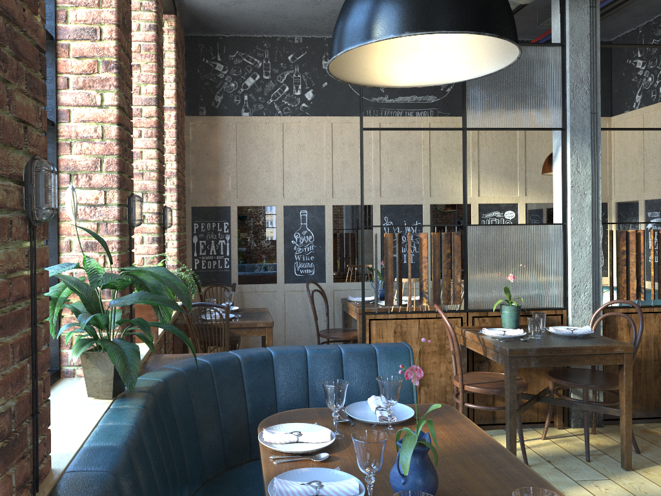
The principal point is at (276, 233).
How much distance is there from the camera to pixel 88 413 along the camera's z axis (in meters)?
1.84

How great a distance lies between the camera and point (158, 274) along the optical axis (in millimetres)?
1948

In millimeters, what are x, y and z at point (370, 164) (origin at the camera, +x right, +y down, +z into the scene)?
(931, -686, 5664)

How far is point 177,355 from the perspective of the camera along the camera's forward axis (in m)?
2.83

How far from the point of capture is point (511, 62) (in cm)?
160

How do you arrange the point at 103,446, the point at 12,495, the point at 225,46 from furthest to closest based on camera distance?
the point at 225,46 → the point at 103,446 → the point at 12,495

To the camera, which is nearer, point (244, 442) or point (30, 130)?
point (30, 130)

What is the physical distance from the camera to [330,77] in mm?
5648

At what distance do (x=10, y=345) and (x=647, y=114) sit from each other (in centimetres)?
597

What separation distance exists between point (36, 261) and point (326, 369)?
1733mm

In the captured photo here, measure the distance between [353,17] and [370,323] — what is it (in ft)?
8.92

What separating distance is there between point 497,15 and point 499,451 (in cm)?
136

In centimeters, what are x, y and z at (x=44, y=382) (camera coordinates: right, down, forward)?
(-55, 36, 136)

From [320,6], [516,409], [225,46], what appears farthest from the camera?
[225,46]

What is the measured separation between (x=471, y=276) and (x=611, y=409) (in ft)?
3.74

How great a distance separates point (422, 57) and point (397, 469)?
1.25 metres

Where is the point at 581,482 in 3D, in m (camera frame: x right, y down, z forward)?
(1.68, 1.36, 3.12)

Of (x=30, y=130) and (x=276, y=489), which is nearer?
(x=30, y=130)

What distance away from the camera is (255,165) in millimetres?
5578

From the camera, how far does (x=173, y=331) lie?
6.89 ft

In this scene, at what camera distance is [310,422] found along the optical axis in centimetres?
219

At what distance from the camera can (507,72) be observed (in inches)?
157

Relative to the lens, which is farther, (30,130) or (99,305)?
(99,305)
